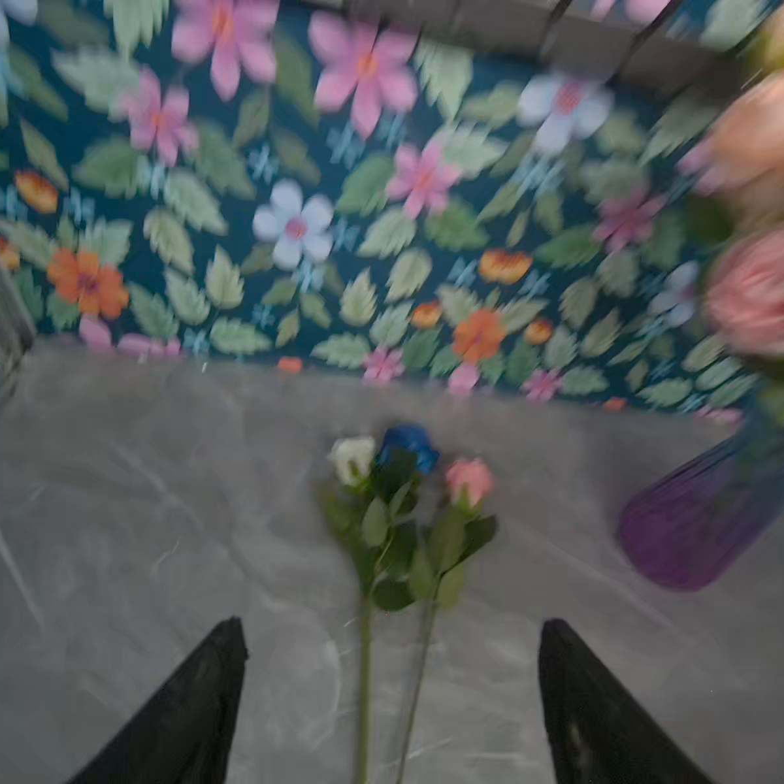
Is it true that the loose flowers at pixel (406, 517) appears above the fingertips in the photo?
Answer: Yes
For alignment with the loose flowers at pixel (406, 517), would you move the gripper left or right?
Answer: Right
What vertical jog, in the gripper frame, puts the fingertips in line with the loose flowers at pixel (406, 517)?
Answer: Down: 24.0cm
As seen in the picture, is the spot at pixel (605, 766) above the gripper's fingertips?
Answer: No
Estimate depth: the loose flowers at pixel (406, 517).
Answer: Approximately 48.4cm
